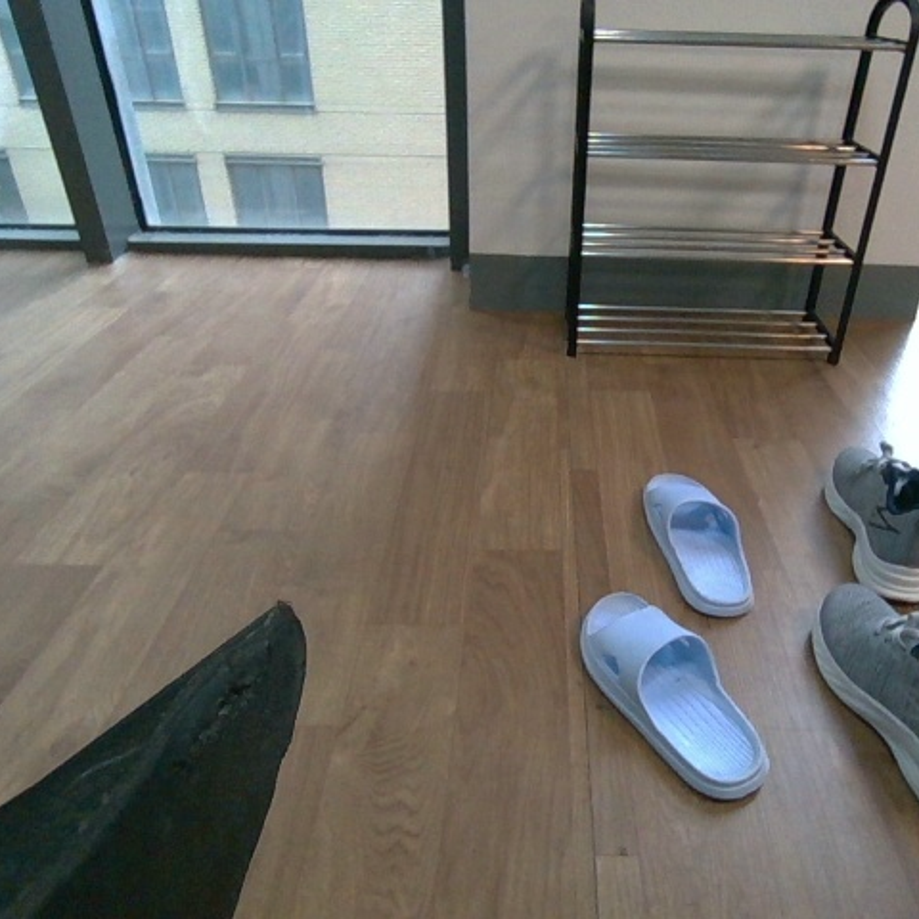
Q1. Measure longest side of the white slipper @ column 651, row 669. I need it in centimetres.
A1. Maybe 23.5 centimetres.

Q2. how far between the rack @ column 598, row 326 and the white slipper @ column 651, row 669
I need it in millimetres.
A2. About 903 millimetres apart.

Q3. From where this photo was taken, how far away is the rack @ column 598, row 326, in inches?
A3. About 59.4 inches from the camera.

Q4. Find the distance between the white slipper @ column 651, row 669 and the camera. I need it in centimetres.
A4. Depth: 73.9 centimetres.

